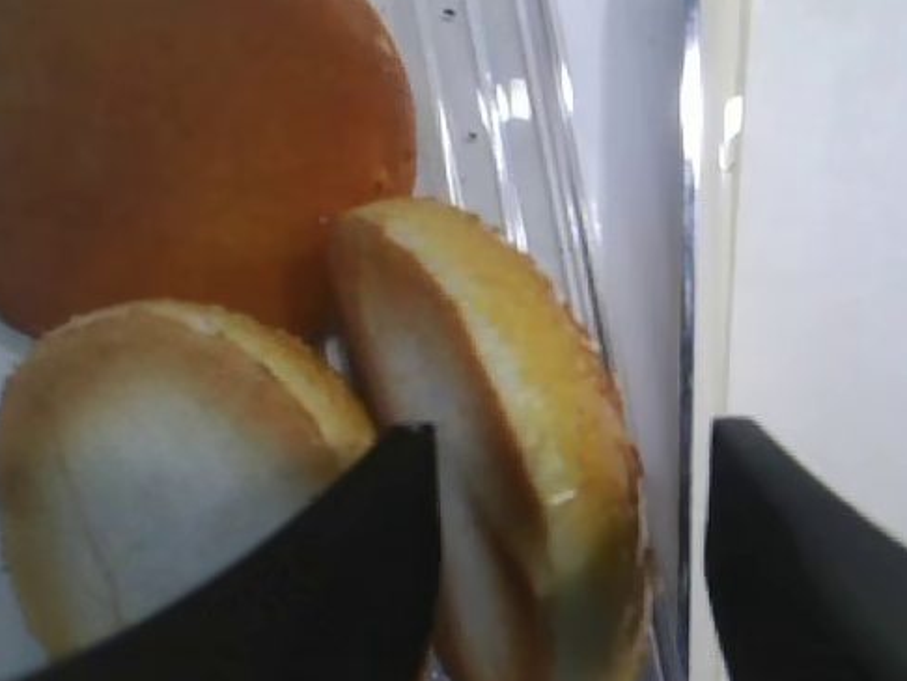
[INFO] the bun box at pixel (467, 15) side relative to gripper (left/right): left
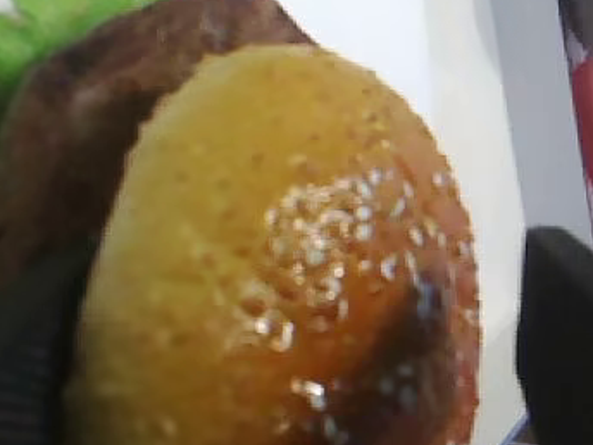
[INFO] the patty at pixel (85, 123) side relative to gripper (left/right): left
